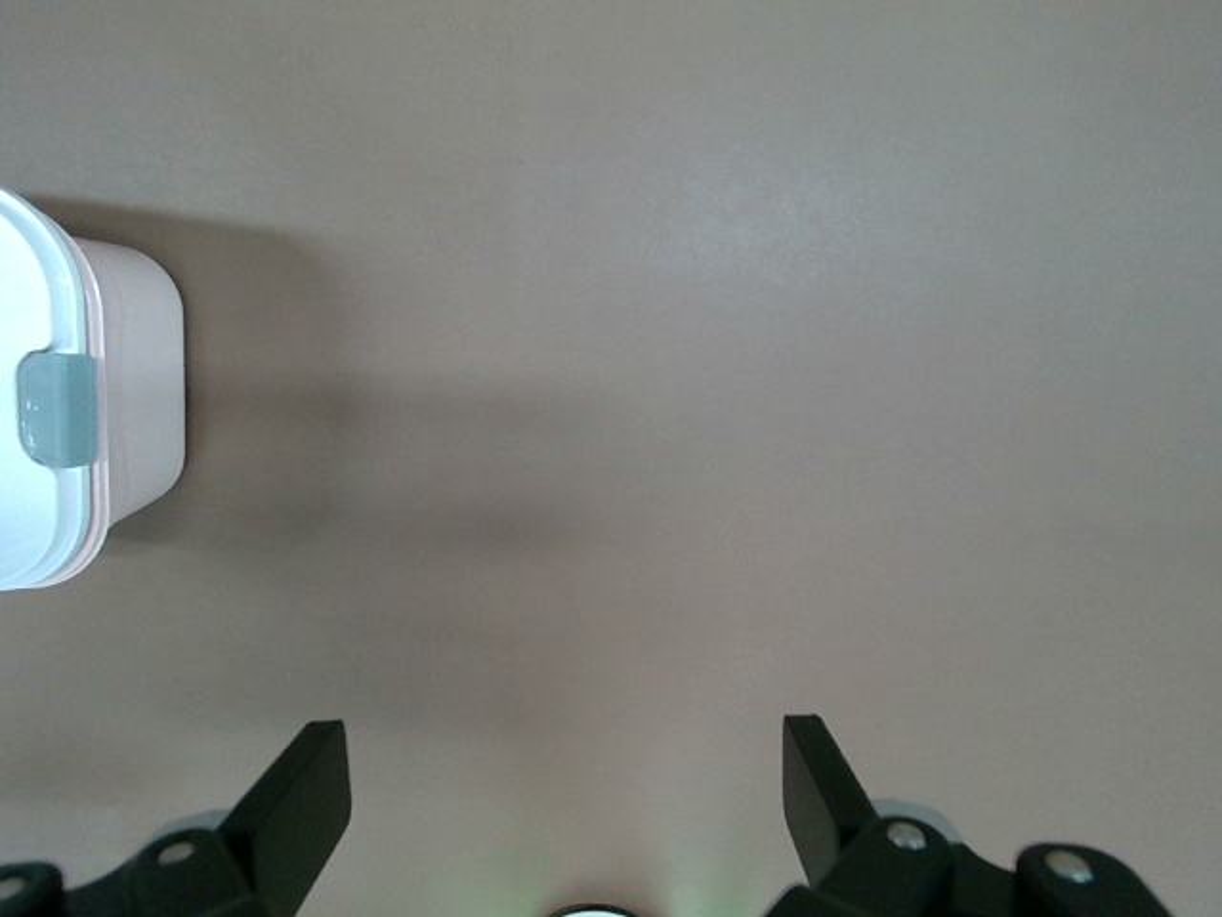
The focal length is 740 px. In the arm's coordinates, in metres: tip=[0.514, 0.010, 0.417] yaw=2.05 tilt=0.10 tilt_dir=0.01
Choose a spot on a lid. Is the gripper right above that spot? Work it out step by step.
Lid: at (48, 371)
Going straight down, the gripper lands at: (620, 427)
Offset right in the picture ≈ -0.318 m
Offset up in the picture ≈ 0.062 m
Picture right, in the arm's axes = (cos(yaw), sin(yaw)) = (cos(2.05), sin(2.05)) = (-0.461, 0.887)
Picture up, in the arm's axes = (-sin(yaw), cos(yaw)) = (-0.887, -0.461)
Move = offset right × picture right + offset up × picture up = -0.318 × (-0.461, 0.887) + 0.062 × (-0.887, -0.461) = (0.092, -0.311) m
Target = tip + move = (0.514, 0.010) + (0.092, -0.311) = (0.606, -0.301) m
Length of the move = √(0.092² + (-0.311)²) = 0.324 m
Lined up (within 0.02 m)? 0.324 ≥ 0.02, so no
